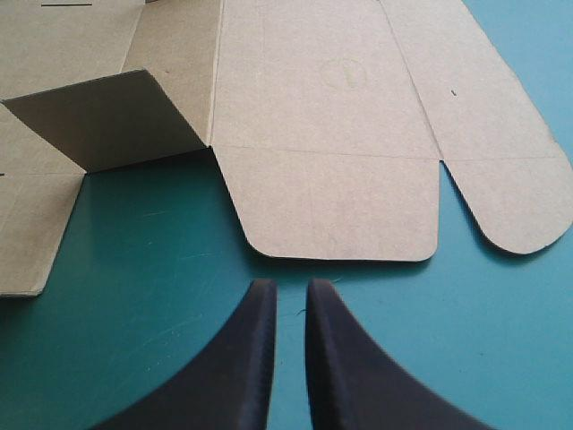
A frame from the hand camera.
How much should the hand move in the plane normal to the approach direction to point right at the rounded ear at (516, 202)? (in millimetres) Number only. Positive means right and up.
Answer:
164, -45
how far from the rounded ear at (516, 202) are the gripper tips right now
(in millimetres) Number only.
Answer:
259
